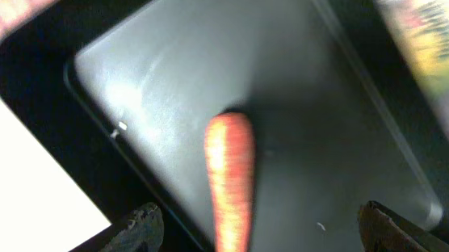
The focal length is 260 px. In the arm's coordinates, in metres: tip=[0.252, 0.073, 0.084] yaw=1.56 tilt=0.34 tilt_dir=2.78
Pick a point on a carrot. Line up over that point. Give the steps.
Carrot: pixel (228, 188)
Spot straight below the gripper: (243, 161)
Gap right in the image ≈ -0.009 m
Gap up in the image ≈ -0.017 m
Image right, in the arm's axes = (cos(yaw), sin(yaw)) = (cos(1.56), sin(1.56)) = (0.011, 1.000)
Image up, in the arm's axes = (-sin(yaw), cos(yaw)) = (-1.000, 0.011)
Move = gap right · image right + gap up · image up = -0.009 · (0.011, 1.000) + (-0.017) · (-1.000, 0.011) = (0.017, -0.009) m
Target = tip + move = (0.252, 0.073) + (0.017, -0.009) = (0.269, 0.064) m
Length of the move = √(0.017² + (-0.009)²) = 0.019 m
Already lined up (within 0.02 m)? 0.019 < 0.02, so yes
